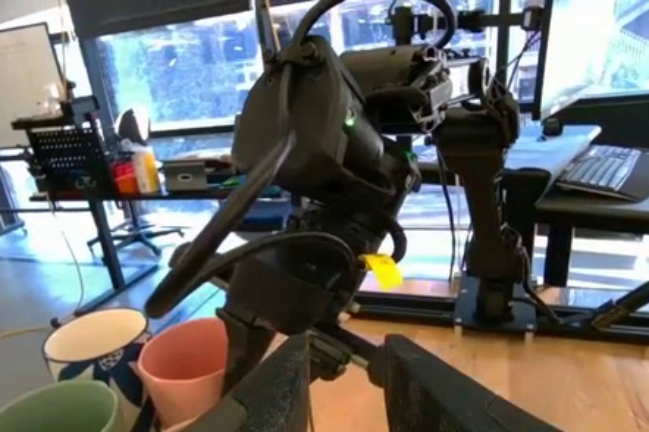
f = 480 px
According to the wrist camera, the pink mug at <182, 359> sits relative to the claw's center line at fifteen centimetres down.
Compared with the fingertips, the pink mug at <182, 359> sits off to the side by eleven centimetres to the left.
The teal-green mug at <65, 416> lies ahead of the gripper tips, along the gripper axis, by eighteen centimetres.
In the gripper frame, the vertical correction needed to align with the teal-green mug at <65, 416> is sixteen centimetres down.
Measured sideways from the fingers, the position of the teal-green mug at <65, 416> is eighteen centimetres to the left.
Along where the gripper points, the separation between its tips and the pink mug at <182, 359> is twenty-five centimetres.
